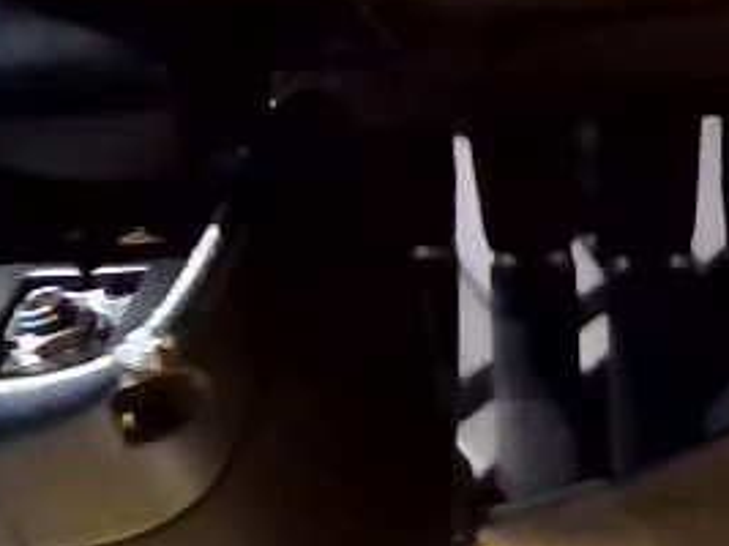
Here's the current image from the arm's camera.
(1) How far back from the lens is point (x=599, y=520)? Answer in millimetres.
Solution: 88
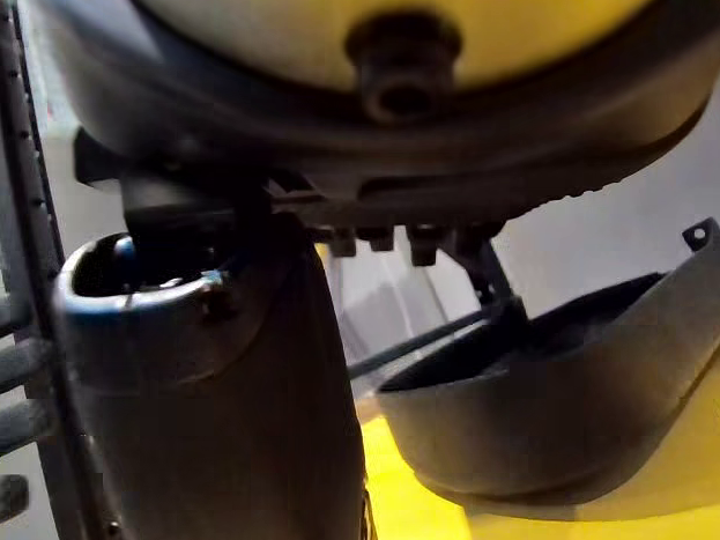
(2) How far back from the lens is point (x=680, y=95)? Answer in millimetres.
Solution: 50
